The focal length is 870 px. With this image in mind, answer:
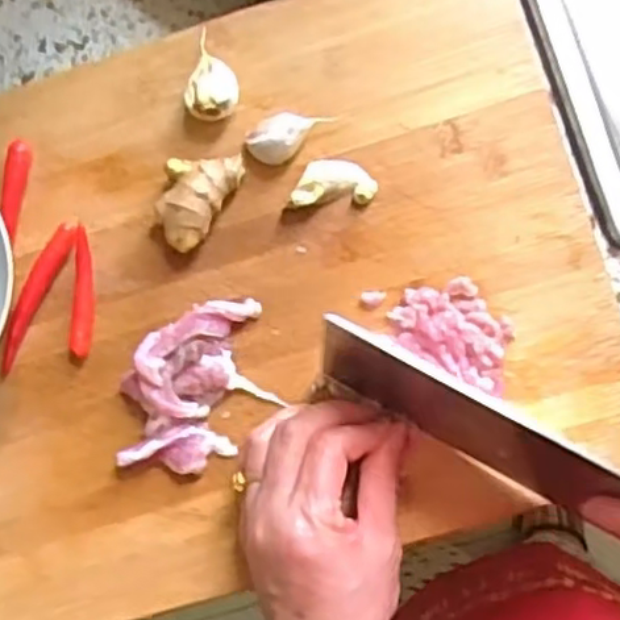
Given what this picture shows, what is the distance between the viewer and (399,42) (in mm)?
459

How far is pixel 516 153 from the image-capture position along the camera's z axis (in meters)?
0.448

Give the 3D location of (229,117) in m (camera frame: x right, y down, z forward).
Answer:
(-0.042, -0.101, 0.458)

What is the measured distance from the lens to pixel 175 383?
43.9cm

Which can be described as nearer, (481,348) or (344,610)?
(344,610)

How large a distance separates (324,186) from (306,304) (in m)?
0.061

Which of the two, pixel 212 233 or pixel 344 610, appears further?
pixel 212 233

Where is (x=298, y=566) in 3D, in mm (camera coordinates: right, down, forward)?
(-5, 113, 378)

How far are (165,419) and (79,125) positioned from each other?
0.544 ft

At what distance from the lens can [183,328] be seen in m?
0.442

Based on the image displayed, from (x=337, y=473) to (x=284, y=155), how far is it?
0.540 ft

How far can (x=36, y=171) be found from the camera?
0.462 m

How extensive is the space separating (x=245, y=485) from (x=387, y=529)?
70 mm

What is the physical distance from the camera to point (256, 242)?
45.3 cm

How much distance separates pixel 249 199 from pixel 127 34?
0.423 feet

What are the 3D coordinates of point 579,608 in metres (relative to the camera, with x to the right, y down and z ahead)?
(0.170, 0.188, 0.547)

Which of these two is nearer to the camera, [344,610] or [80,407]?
[344,610]

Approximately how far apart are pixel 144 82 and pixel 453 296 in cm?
19.9

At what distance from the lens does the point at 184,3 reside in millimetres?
493

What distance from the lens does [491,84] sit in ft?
1.484

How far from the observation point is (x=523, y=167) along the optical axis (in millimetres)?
448
